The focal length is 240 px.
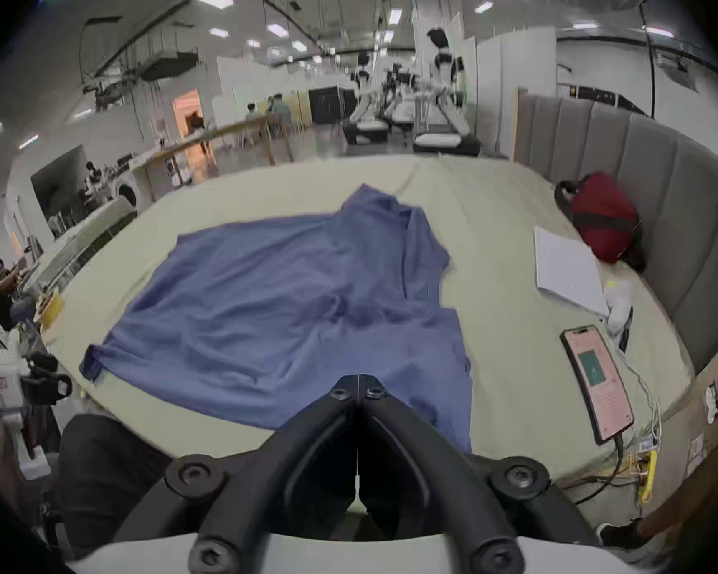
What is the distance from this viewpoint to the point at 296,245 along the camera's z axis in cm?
44.7

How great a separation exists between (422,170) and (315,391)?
78.7 cm

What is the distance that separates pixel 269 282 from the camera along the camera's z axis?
1.227ft

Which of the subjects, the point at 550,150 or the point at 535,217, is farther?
the point at 550,150

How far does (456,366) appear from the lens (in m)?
0.24

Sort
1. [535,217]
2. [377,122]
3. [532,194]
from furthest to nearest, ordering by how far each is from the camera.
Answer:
1. [377,122]
2. [532,194]
3. [535,217]

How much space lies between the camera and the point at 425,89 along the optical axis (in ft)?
5.63

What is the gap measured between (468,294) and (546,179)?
740 millimetres

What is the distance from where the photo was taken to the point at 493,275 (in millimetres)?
348

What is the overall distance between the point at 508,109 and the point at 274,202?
3154 mm

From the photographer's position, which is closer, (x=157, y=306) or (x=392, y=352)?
(x=392, y=352)

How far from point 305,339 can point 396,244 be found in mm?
221

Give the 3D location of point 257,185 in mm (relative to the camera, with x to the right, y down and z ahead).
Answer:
(-401, -397, 824)

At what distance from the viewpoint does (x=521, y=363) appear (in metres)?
0.24

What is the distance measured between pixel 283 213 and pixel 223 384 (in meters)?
0.45

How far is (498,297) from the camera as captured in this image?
1.029ft

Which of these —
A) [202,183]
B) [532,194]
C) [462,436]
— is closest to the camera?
[462,436]

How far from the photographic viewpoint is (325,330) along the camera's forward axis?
0.978 ft

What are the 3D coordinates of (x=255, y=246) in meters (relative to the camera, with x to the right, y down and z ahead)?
(-0.217, -0.084, 0.461)

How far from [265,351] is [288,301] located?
85mm

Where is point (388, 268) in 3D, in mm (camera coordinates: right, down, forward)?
(45, -29, 363)

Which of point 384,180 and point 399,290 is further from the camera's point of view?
point 384,180

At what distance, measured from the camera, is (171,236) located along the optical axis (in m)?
0.60
